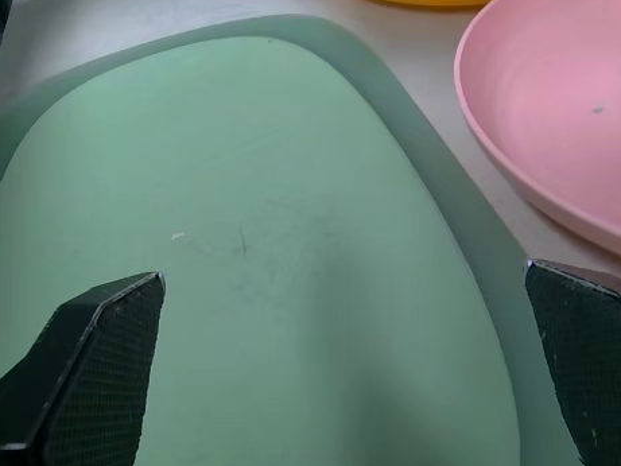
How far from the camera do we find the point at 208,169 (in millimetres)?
227

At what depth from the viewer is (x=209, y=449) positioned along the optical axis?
0.150m

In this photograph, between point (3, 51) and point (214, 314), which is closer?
point (214, 314)

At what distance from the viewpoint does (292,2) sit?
0.329 meters

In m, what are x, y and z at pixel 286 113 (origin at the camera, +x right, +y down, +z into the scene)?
(-0.011, -0.054, 0.242)

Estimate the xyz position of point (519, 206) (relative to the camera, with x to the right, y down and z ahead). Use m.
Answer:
(0.075, -0.009, 0.195)

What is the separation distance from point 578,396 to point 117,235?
0.581 feet

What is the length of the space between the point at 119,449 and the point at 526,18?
246 millimetres

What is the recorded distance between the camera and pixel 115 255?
0.675 feet

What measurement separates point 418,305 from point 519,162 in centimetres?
7.5

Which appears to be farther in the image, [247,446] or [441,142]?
[441,142]

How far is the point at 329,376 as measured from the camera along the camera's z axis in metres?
0.158

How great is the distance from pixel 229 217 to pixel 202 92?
0.088 m

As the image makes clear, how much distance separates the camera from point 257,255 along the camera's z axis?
0.193 metres

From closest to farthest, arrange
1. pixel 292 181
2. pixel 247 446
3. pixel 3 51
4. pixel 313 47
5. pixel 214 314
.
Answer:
pixel 247 446 → pixel 214 314 → pixel 292 181 → pixel 313 47 → pixel 3 51

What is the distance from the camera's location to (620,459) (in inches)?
2.85

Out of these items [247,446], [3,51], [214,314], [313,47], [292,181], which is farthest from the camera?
[3,51]

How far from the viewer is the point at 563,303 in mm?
89

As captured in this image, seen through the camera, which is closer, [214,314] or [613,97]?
[214,314]

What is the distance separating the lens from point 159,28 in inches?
13.21

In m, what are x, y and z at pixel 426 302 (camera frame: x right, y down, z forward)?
(0.036, 0.022, 0.168)

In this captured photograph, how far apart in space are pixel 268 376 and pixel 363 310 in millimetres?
36

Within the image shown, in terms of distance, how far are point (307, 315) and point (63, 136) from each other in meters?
0.166
